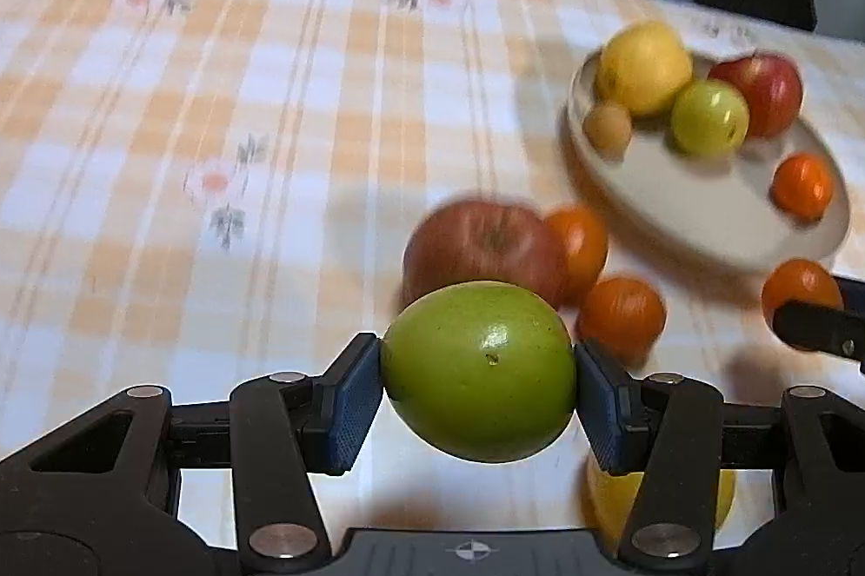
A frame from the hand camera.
Q1. Tell me: is the beige plate at (712, 208) closer to or farther from the camera than the green apple at (475, 358)?
A1. Farther.

Q2. Hey, the place where the red apple at (770, 83) is: how would the green apple at (475, 358) have to move to get there, in the camera's left/right, up/down and forward/back? Roughly is fine.
A2. 19 cm to the right, then 10 cm up, then 24 cm forward.

Q3. Looking at the picture, would you say the green apple at (475, 358) is left or right of the beige plate at (712, 208)?
A3. Left.

Q4. To get to the green apple at (475, 358), must the lemon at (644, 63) move right or left in the picture?
A4. Left.

